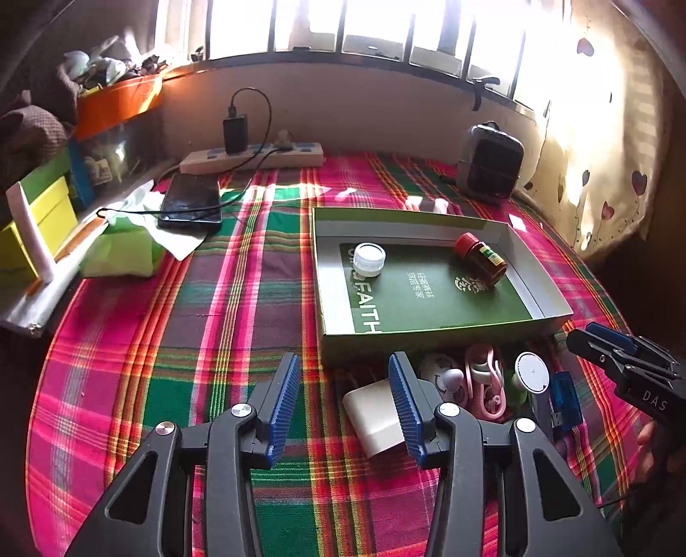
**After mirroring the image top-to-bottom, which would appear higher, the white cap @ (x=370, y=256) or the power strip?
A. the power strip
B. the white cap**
B.

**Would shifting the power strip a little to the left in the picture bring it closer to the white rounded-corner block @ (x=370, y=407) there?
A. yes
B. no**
B.

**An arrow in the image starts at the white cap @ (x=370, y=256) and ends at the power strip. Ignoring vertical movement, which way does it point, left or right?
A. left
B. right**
A.

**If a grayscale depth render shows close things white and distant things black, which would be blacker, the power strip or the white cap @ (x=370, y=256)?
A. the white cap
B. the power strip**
B.

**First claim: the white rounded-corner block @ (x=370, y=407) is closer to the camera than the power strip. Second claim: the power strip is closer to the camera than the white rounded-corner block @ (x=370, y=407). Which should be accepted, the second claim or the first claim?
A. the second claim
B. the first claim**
B.

